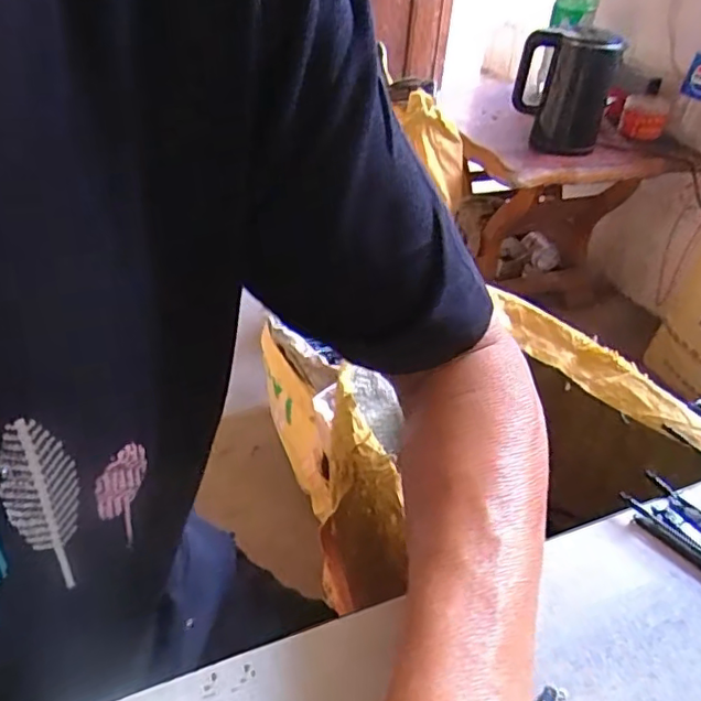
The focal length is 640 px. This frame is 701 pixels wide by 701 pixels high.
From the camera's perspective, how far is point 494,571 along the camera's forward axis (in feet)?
0.75

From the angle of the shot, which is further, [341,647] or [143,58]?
[341,647]

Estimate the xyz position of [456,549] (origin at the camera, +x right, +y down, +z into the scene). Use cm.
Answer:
(3.8, 7.2, 23.1)

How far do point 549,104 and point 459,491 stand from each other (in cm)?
144.1

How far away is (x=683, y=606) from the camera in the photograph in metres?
0.29

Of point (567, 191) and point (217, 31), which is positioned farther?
point (567, 191)

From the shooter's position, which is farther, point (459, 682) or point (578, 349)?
point (578, 349)

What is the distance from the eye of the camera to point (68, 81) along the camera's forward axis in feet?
0.58

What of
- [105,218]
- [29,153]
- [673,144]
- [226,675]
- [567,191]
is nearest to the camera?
[29,153]

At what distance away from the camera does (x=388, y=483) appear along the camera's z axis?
42.4 centimetres

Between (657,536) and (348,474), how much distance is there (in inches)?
8.67

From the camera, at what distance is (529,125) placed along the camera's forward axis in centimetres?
153.4

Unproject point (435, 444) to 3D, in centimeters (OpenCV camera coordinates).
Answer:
(3.6, 4.0, 27.2)

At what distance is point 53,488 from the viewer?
21.3 cm

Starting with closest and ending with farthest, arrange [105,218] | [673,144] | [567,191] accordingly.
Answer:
[105,218] → [673,144] → [567,191]

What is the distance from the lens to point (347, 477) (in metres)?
0.48

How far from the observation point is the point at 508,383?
285 millimetres

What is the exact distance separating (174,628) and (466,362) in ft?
0.77

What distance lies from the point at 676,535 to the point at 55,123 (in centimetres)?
31.7

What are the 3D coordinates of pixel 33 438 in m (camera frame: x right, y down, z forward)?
(-0.099, 0.027, 0.201)

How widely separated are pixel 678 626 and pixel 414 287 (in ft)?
0.62

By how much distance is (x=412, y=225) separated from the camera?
10.22 inches

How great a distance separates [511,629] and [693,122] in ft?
6.09
